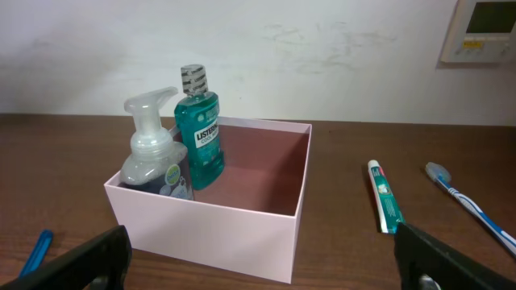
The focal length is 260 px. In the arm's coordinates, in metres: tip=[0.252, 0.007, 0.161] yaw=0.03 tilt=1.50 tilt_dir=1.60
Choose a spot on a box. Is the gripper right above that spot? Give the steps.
Box: pixel (228, 230)
Where the gripper would land: below the picture
Gap right in the picture ~ -0.026 m
Gap up in the picture ~ 0.108 m
Picture right, in the arm's axes = (cos(yaw), sin(yaw)) = (cos(0.03), sin(0.03)) = (1.000, 0.030)
Picture up, in the arm's axes = (-sin(yaw), cos(yaw)) = (-0.030, 1.000)
Move = gap right * picture right + gap up * picture up = -0.026 * (1.000, 0.030) + 0.108 * (-0.030, 1.000) = (-0.029, 0.107) m
Target = tip + move = (0.252, 0.007) + (-0.029, 0.107) = (0.223, 0.114) m
Length of the move = sqrt((-0.029)**2 + 0.107**2) = 0.111 m
Lined up (within 0.02 m)? 0.111 >= 0.02, so no
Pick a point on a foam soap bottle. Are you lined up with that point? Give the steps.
Foam soap bottle: pixel (155, 172)
Where the gripper would land: below the picture
Gap right in the picture ~ -0.103 m
Gap up in the picture ~ 0.150 m
Picture right, in the arm's axes = (cos(yaw), sin(yaw)) = (cos(0.03), sin(0.03)) = (1.000, 0.030)
Picture up, in the arm's axes = (-sin(yaw), cos(yaw)) = (-0.030, 1.000)
Move = gap right * picture right + gap up * picture up = -0.103 * (1.000, 0.030) + 0.150 * (-0.030, 1.000) = (-0.107, 0.147) m
Target = tip + move = (0.252, 0.007) + (-0.107, 0.147) = (0.145, 0.154) m
Length of the move = sqrt((-0.107)**2 + 0.147**2) = 0.182 m
Lined up (within 0.02 m)? 0.182 >= 0.02, so no
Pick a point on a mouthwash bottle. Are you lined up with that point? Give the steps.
Mouthwash bottle: pixel (196, 112)
Where the gripper would land: below the picture
Gap right in the picture ~ -0.079 m
Gap up in the picture ~ 0.247 m
Picture right, in the arm's axes = (cos(yaw), sin(yaw)) = (cos(0.03), sin(0.03)) = (1.000, 0.030)
Picture up, in the arm's axes = (-sin(yaw), cos(yaw)) = (-0.030, 1.000)
Move = gap right * picture right + gap up * picture up = -0.079 * (1.000, 0.030) + 0.247 * (-0.030, 1.000) = (-0.086, 0.245) m
Target = tip + move = (0.252, 0.007) + (-0.086, 0.245) = (0.166, 0.252) m
Length of the move = sqrt((-0.086)**2 + 0.245**2) = 0.260 m
Lined up (within 0.02 m)? 0.260 >= 0.02, so no
